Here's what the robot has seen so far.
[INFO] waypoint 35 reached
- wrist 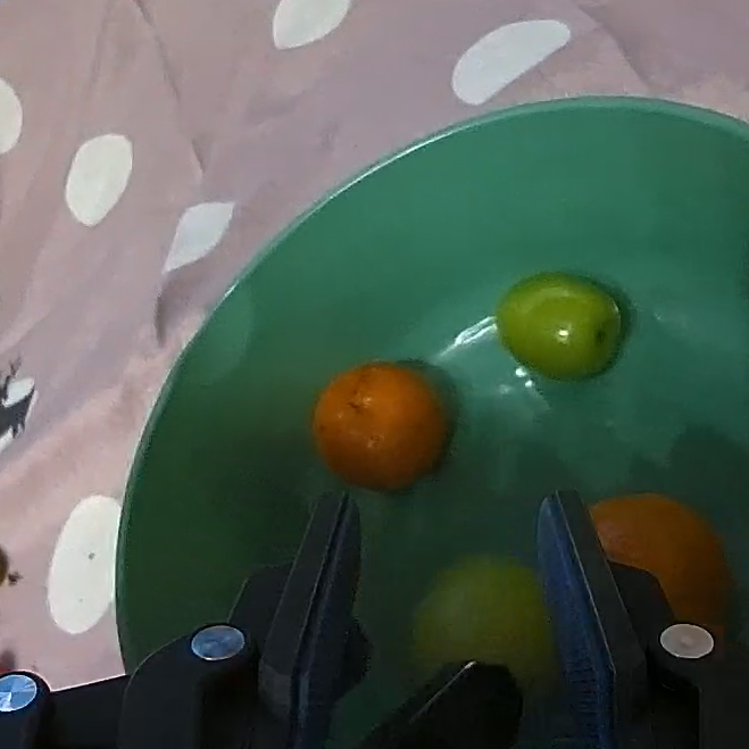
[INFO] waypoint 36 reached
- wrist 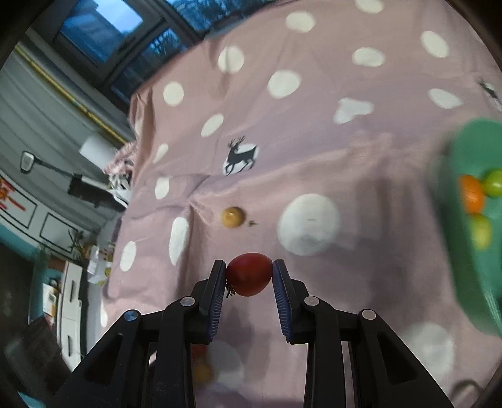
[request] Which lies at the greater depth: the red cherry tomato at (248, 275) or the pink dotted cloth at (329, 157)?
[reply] The pink dotted cloth is more distant.
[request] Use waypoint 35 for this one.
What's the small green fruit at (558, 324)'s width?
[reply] About 4.2cm across.
